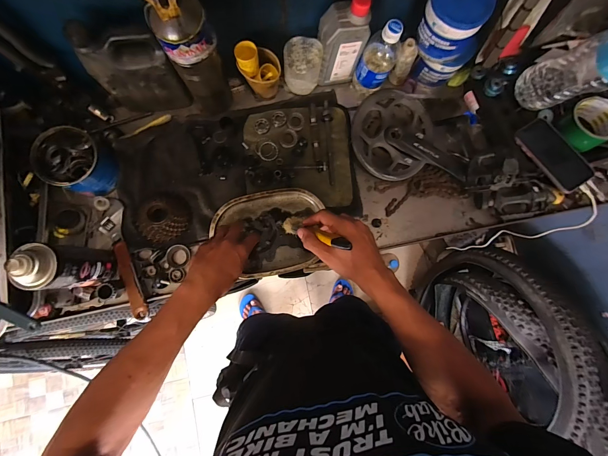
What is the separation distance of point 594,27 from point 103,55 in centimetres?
93.7

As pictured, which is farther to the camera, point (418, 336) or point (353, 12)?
point (353, 12)

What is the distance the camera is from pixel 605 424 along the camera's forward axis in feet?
2.651

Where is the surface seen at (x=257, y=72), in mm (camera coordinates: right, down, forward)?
(-86, -286, 547)

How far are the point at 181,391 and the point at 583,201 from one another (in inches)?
60.82

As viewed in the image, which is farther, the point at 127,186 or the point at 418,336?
the point at 127,186

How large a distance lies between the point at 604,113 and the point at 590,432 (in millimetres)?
824

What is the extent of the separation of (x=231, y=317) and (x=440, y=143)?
3.669ft

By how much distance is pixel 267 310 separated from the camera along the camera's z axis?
1378 millimetres

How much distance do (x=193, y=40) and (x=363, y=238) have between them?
0.359m

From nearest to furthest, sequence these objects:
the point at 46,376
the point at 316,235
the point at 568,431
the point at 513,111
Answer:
the point at 316,235 → the point at 513,111 → the point at 568,431 → the point at 46,376

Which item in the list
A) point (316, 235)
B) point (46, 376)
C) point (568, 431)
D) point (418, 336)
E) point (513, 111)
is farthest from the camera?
point (46, 376)

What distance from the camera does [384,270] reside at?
0.440 meters

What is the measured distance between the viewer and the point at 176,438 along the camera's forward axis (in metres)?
1.269

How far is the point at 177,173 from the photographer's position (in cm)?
58.9

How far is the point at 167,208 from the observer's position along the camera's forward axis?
0.547 meters

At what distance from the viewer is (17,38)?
0.433 metres

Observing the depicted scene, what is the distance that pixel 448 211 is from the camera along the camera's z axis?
0.616 m

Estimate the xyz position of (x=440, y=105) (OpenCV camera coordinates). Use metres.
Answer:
(0.272, -0.243, 0.588)

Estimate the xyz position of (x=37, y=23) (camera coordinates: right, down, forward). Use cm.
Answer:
(-39.1, -30.0, 43.5)

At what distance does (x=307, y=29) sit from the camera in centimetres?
54.7

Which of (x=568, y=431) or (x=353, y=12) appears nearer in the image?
(x=353, y=12)

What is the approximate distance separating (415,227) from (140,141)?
574 millimetres
